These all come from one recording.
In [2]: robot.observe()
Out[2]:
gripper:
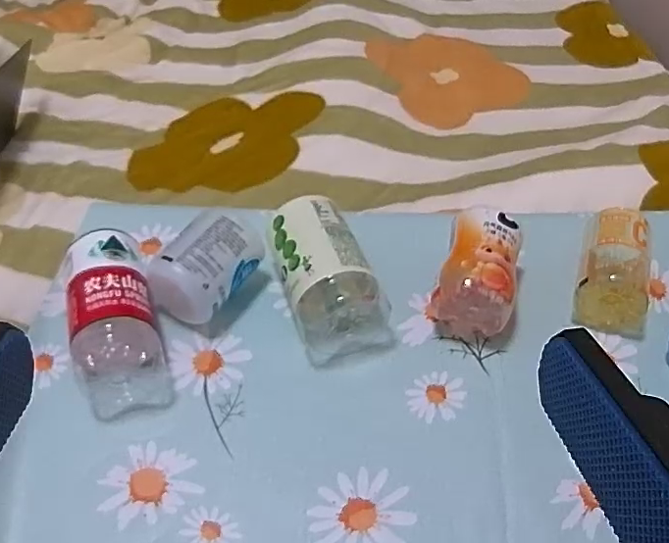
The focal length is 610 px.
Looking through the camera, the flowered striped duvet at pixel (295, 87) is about 96.4 cm away.
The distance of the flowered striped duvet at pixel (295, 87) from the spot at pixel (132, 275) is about 63.2 cm.
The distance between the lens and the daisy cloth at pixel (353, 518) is 36.2 cm.
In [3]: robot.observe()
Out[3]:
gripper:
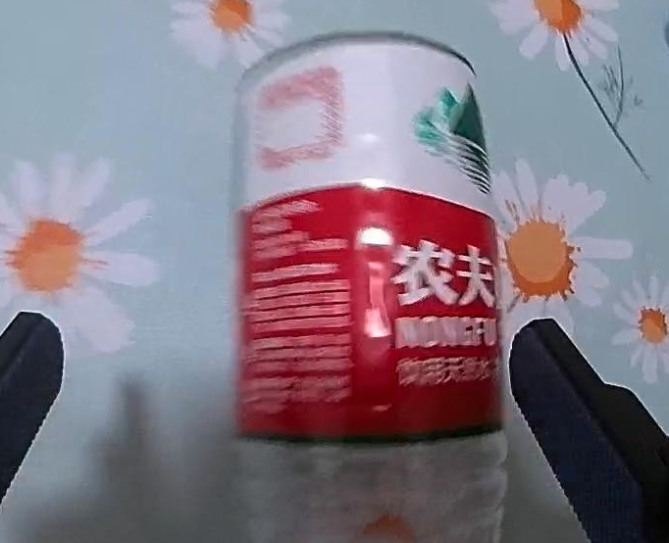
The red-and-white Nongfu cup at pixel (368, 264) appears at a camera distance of 13.3 cm.
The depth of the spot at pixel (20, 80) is 18.0 cm.
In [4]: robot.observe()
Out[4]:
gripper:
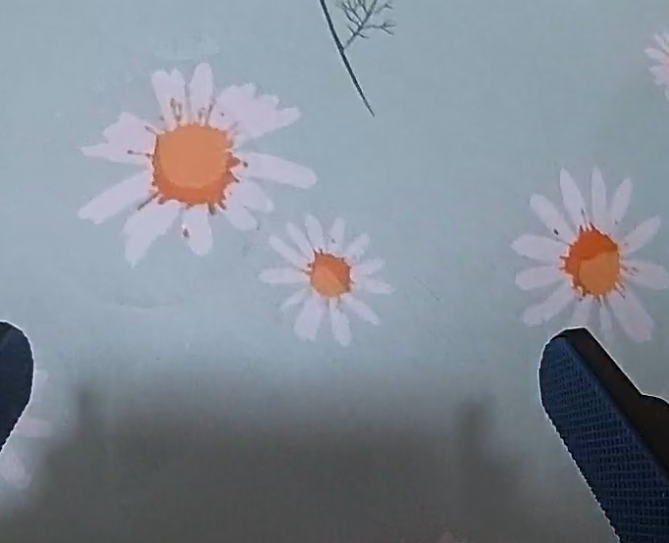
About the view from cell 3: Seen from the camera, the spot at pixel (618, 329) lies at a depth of 20.7 cm.
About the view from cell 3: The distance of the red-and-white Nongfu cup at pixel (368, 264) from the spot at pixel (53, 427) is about 10.8 cm.
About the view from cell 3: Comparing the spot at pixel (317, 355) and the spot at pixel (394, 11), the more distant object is the spot at pixel (394, 11).
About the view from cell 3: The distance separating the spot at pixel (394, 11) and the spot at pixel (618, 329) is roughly 14.4 cm.
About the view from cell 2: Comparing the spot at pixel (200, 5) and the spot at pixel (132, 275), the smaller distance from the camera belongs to the spot at pixel (132, 275).
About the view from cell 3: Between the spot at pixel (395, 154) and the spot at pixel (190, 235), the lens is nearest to the spot at pixel (395, 154).
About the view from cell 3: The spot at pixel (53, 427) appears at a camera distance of 16.4 cm.
